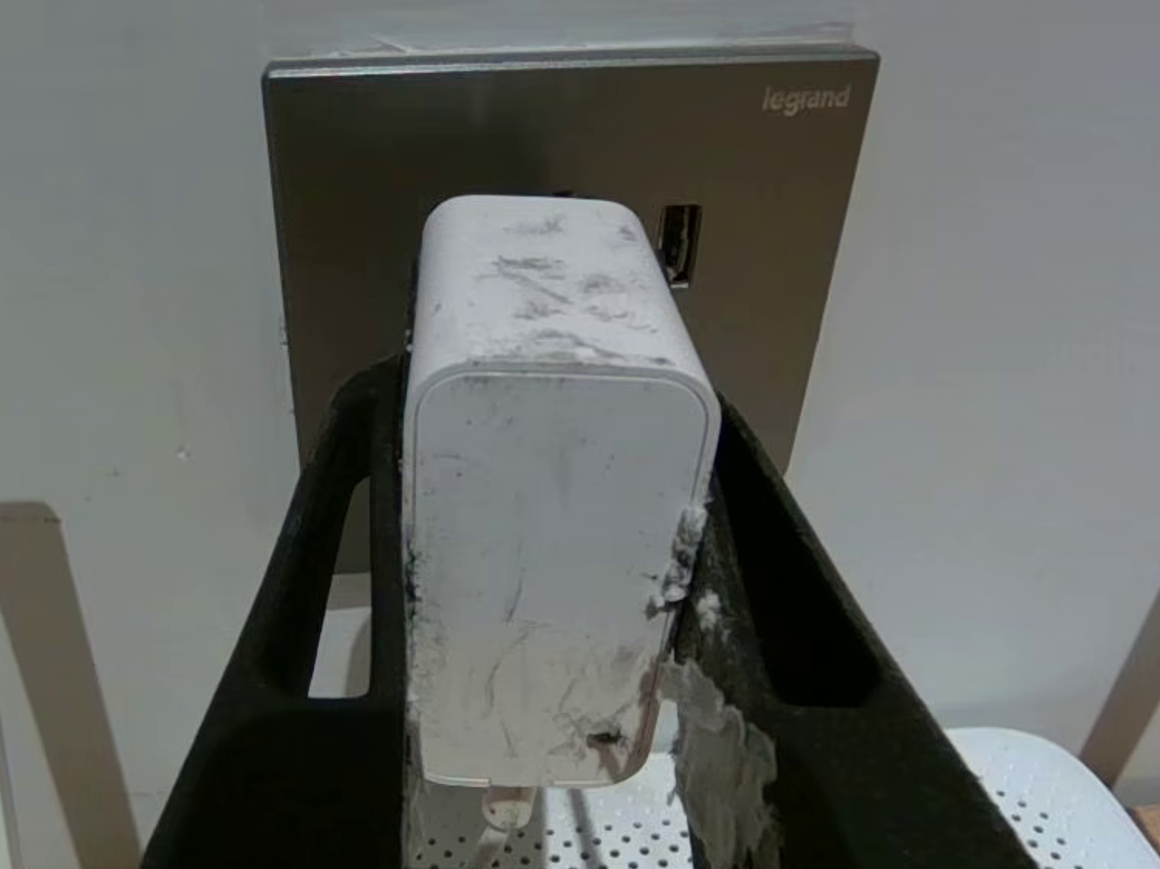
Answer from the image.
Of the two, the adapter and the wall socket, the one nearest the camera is the adapter.
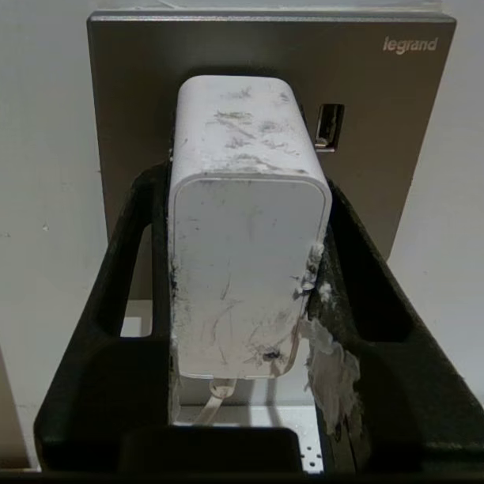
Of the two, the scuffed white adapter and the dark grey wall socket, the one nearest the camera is the scuffed white adapter.
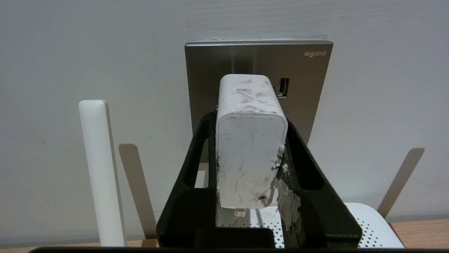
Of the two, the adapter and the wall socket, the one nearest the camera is the adapter.
